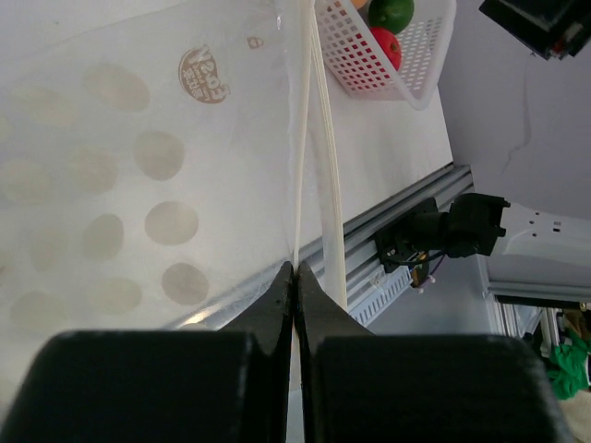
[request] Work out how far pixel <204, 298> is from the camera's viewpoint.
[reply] ~35.7 centimeters
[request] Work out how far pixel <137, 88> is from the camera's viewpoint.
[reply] ~32.0 centimeters
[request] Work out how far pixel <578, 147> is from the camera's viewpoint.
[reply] ~66.7 centimeters
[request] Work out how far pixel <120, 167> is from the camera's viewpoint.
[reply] ~30.6 centimeters
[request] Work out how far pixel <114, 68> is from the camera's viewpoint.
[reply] ~30.9 centimeters
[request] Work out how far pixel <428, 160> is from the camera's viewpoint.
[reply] ~68.8 centimeters
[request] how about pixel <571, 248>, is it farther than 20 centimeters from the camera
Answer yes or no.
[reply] yes
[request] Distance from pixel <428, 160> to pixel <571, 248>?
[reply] ~29.8 centimeters
